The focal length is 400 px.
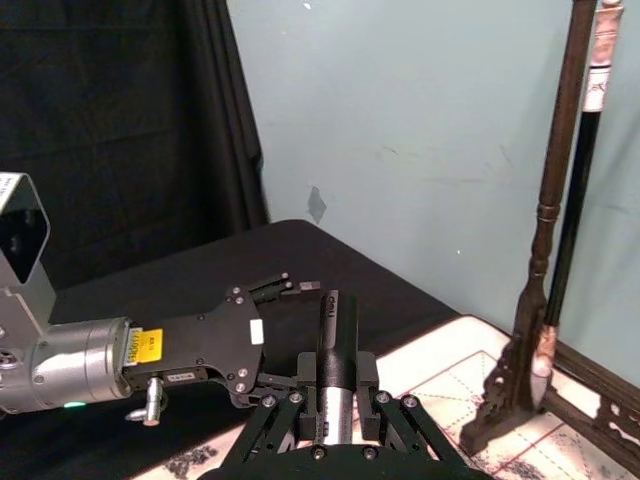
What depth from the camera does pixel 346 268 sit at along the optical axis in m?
0.594

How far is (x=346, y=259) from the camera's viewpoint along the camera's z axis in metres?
0.618

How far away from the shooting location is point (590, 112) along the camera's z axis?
0.189 metres

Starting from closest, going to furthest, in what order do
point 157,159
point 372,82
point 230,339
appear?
point 230,339, point 372,82, point 157,159

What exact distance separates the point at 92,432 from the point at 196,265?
327 millimetres

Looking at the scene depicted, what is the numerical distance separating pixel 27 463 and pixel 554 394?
45.2 cm

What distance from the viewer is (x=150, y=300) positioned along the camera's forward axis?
590mm

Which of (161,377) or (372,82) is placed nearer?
(161,377)

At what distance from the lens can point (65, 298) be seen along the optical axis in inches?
24.94

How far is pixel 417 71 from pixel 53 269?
73.7 centimetres

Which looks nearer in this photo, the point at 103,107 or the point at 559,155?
the point at 559,155

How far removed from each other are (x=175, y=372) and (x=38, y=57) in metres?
0.670

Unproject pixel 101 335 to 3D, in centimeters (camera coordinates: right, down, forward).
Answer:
(-14.5, 6.4, 26.2)

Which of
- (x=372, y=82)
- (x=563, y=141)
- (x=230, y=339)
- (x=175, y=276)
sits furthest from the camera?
(x=175, y=276)

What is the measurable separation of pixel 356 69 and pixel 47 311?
0.444 metres

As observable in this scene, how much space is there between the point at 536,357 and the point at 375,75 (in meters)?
0.371

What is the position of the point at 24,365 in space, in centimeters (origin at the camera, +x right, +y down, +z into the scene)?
(-18.5, 7.9, 24.6)

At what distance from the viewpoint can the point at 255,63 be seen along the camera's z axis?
2.498 ft

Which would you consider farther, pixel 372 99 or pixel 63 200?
pixel 63 200

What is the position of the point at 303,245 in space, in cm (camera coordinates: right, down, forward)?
(-2.5, 0.9, 68.0)

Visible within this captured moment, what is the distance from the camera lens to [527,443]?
1.036 ft

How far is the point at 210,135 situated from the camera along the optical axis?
0.831m

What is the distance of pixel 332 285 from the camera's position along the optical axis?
561 mm
